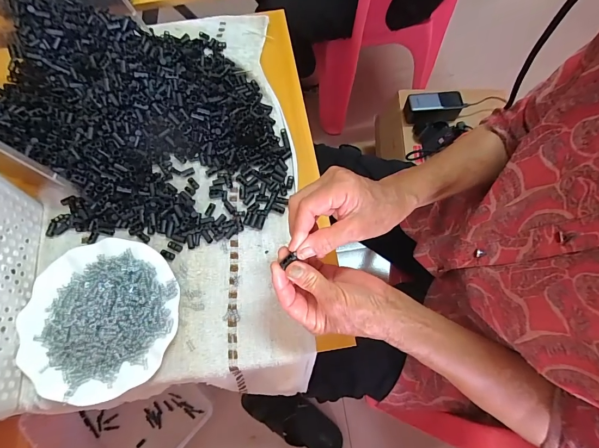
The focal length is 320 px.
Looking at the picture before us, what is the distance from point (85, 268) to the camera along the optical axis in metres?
0.405

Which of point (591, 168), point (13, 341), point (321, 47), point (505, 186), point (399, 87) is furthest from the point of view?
point (399, 87)

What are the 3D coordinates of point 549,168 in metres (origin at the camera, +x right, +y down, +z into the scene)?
(0.226, -0.050, 0.292)

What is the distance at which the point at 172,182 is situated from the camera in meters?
0.473

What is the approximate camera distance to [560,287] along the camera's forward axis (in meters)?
0.267

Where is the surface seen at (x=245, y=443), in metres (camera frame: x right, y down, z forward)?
(-0.128, 0.520, 0.767)

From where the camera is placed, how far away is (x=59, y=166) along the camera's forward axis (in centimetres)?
41.3

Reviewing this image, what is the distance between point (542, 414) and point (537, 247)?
0.525 ft

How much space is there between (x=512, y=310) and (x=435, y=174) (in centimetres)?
15.2

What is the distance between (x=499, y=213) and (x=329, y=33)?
66.8 cm

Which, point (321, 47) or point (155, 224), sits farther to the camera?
point (321, 47)

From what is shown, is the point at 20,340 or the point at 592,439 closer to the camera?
the point at 592,439

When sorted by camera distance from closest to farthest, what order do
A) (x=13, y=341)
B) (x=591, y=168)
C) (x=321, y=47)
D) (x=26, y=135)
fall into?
(x=591, y=168), (x=13, y=341), (x=26, y=135), (x=321, y=47)

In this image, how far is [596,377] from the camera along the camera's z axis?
0.228 m

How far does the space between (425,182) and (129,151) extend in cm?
39.2

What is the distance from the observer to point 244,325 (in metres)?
0.394

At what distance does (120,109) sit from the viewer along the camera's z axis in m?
0.449

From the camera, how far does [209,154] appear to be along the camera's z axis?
0.475m

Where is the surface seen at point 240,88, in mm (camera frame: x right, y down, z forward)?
(-94, -219, 522)

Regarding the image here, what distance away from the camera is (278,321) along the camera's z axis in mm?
395

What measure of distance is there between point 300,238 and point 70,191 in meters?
0.361

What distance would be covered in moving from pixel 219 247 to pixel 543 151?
37.1cm

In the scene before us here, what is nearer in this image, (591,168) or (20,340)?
(591,168)
